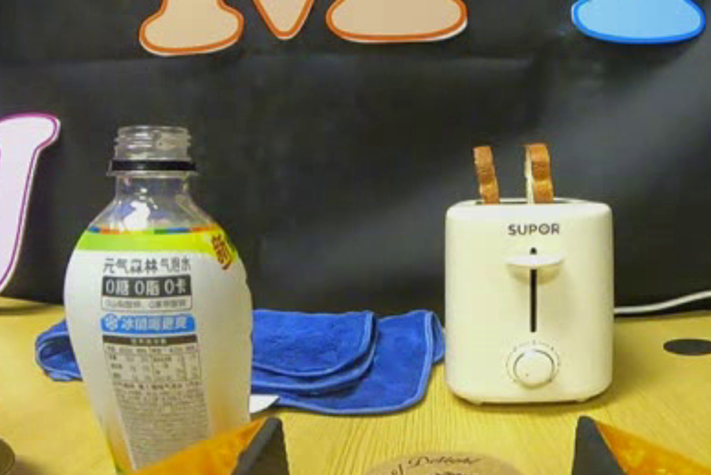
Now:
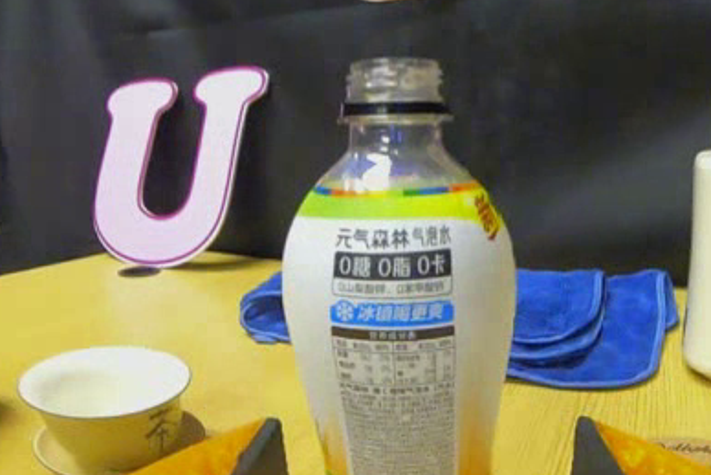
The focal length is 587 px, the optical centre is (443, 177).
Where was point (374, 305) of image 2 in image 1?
[133, 317]
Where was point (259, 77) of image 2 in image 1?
[50, 125]
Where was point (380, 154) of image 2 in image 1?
[139, 202]
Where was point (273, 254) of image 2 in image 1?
[59, 295]
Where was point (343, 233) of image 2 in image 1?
[108, 262]
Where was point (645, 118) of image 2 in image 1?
[415, 170]
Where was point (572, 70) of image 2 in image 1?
[340, 125]
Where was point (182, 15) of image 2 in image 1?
out of view
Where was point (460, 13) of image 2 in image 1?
[242, 70]
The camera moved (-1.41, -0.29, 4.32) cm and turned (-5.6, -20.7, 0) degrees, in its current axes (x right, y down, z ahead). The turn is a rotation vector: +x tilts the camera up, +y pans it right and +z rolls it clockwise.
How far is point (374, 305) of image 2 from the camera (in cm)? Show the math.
Match in image 1: (133, 317)
Lens distortion: too large to triangulate
Estimated depth ≈ 13.3 cm
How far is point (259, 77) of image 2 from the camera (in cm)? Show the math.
Match in image 1: (50, 125)
Lens distortion: too large to triangulate
Estimated depth ≈ 72.8 cm
